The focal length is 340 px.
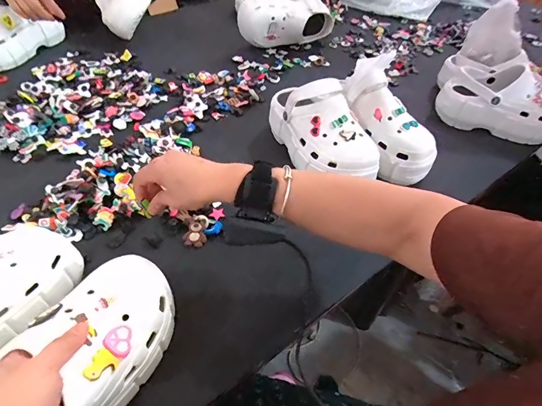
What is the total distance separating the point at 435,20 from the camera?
111.0 centimetres

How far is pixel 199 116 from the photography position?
0.686m

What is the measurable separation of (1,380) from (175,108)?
543mm

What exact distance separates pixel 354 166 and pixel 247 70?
43.2 centimetres

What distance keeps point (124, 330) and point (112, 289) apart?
0.045 m

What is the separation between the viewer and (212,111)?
706 millimetres

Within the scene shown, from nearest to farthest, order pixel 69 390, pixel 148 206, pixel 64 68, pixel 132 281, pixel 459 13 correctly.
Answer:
pixel 69 390 < pixel 132 281 < pixel 148 206 < pixel 64 68 < pixel 459 13

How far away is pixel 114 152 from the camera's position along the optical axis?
577 mm

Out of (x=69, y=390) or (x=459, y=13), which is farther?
(x=459, y=13)

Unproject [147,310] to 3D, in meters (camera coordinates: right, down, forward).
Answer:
(-0.130, 0.113, 0.356)

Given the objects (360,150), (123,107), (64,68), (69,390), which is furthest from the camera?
(64,68)

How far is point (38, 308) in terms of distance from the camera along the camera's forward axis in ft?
1.262

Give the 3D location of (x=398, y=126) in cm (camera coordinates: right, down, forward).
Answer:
(21.1, -12.7, 56.3)

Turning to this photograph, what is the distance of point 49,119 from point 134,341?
1.676 feet

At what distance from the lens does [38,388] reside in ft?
0.809

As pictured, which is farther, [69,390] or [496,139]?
[496,139]

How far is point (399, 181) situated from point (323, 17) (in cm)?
57.5

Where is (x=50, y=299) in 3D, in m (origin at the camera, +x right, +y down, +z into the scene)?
(-0.258, 0.113, 0.397)

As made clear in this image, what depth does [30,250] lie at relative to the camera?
0.387m

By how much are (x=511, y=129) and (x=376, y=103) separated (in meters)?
0.318

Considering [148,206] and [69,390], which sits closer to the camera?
[69,390]

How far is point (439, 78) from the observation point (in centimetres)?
81.6

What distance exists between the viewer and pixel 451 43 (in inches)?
40.72
